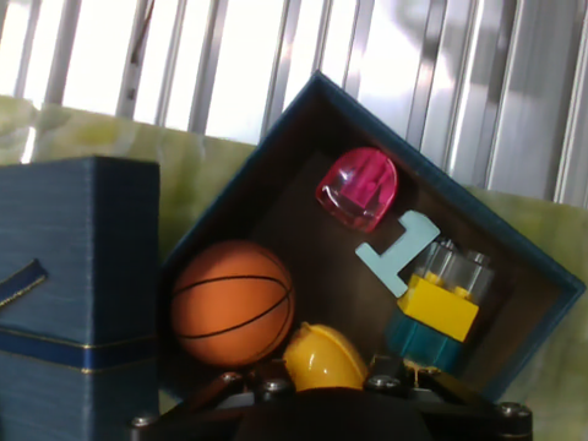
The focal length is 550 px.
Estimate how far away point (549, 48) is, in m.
0.31
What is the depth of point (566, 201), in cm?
30.7
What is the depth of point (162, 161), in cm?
30.5
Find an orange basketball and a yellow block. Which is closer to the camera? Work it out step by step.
Orange basketball: pixel (233, 301), depth: about 24.5 cm
Yellow block: pixel (440, 308), depth: about 27.3 cm
Compare the depths: 24.5 < 27.3
Closer: orange basketball
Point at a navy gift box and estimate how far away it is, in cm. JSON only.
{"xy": [266, 210], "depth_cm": 30.1}
